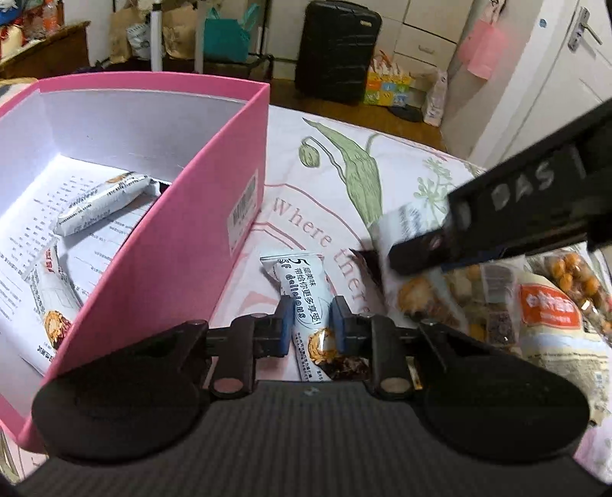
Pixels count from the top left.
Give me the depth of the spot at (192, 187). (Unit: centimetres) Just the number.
10.0
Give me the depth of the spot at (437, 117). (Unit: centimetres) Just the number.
141.2
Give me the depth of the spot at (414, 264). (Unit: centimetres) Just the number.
12.1
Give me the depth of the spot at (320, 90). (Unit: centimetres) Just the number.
131.4
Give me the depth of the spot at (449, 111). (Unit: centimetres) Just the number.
131.8
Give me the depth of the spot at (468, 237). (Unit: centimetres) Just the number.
8.1
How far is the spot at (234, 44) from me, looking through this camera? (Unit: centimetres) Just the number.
109.6
